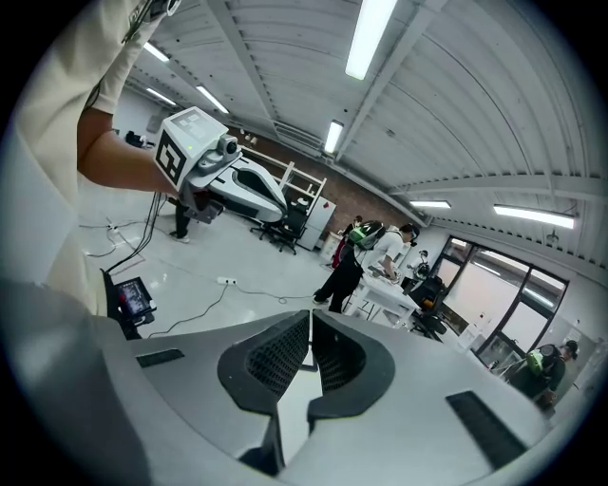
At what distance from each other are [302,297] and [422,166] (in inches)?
129.68

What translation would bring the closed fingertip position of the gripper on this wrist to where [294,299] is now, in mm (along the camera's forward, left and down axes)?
(1830, 193, 766)

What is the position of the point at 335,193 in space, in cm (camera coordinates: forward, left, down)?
(447.7, -86.0, -156.2)

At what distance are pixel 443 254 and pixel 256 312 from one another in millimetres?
5419

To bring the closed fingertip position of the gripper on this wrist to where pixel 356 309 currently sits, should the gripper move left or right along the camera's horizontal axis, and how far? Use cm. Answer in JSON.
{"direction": "right", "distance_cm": 85.4}

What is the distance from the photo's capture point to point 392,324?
2.447m

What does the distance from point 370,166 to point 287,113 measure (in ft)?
8.323

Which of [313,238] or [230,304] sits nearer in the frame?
[230,304]

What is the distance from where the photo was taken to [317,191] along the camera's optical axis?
396.1 centimetres

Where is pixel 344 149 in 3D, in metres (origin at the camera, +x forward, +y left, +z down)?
(3.036, -0.836, -2.192)

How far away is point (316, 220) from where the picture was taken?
407.8 centimetres

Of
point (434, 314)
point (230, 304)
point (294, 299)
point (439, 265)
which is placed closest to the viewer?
point (230, 304)

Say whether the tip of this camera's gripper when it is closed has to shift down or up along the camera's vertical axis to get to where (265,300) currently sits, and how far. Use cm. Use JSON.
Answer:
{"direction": "down", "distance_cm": 67.0}

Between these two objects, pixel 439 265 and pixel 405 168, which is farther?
pixel 439 265

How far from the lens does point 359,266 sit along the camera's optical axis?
5.319ft

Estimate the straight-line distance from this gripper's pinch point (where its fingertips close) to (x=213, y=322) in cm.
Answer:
143.0

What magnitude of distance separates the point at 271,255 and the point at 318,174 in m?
3.071

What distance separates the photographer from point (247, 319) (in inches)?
50.23

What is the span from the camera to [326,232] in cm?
477.9

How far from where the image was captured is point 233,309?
50.67 inches

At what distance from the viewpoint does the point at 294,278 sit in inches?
96.56

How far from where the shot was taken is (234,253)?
2239 mm

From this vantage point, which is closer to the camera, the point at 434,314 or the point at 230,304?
the point at 230,304

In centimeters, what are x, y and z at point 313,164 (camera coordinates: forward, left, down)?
(429.1, -12.3, -246.5)

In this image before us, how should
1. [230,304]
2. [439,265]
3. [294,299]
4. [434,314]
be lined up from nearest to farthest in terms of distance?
[230,304] < [294,299] < [434,314] < [439,265]

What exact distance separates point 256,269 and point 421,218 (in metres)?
5.267

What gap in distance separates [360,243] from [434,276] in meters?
3.571
